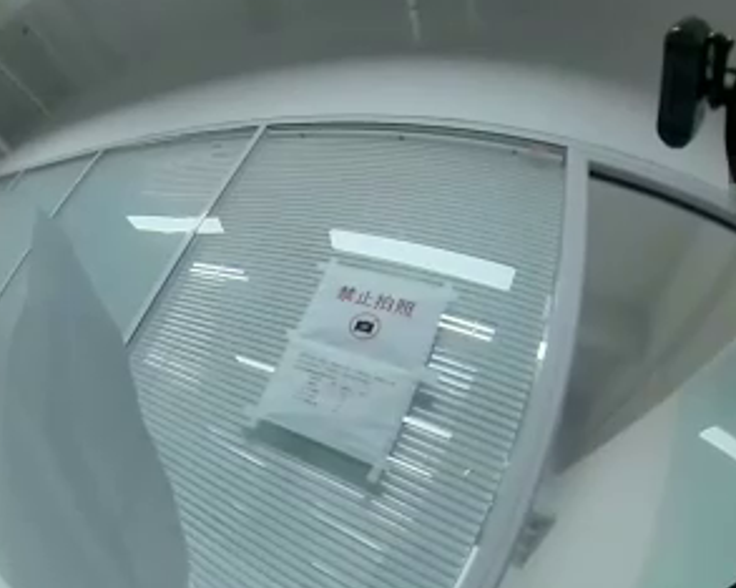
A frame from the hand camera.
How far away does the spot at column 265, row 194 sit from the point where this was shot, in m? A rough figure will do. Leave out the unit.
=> 1.30
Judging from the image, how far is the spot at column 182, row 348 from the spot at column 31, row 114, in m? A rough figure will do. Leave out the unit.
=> 3.51
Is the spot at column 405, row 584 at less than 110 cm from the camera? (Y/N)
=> Y.
